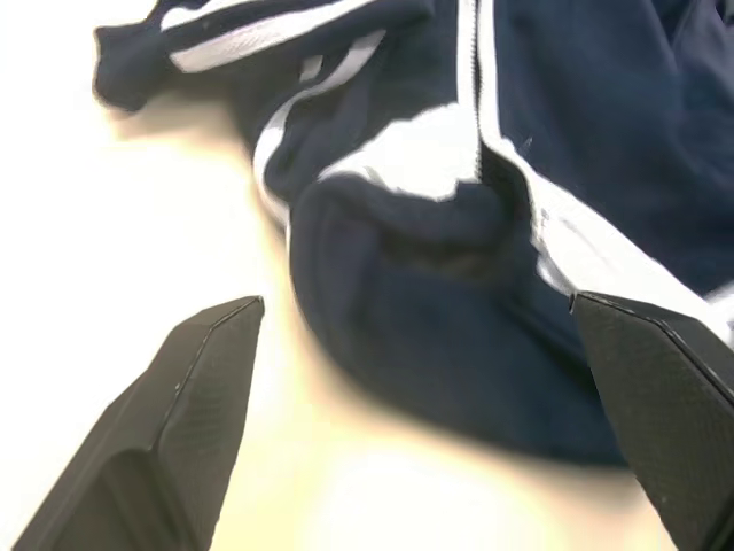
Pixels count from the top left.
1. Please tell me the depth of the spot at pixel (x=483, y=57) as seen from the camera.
19.6 centimeters
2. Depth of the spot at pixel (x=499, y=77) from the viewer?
19.7 centimeters
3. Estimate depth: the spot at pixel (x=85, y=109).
23.5 centimeters
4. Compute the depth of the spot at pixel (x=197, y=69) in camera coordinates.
21.0 centimeters
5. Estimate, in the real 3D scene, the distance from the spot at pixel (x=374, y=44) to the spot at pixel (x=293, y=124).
5.0 centimeters
